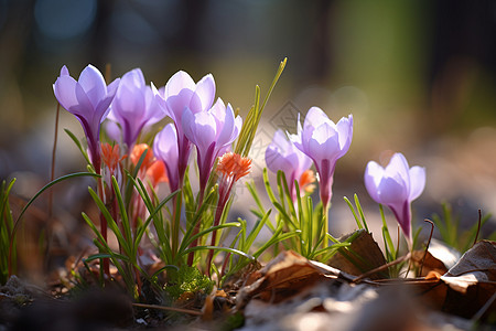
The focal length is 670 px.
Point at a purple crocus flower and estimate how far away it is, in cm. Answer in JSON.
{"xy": [182, 102], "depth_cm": 31.2}
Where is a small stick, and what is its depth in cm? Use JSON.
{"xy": [51, 191], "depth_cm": 36.6}
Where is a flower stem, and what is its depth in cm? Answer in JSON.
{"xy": [103, 221], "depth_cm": 32.9}
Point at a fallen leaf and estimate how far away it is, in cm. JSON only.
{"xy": [359, 256], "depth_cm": 33.3}
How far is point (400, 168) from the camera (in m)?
0.331
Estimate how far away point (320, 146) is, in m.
0.321
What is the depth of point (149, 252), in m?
0.382
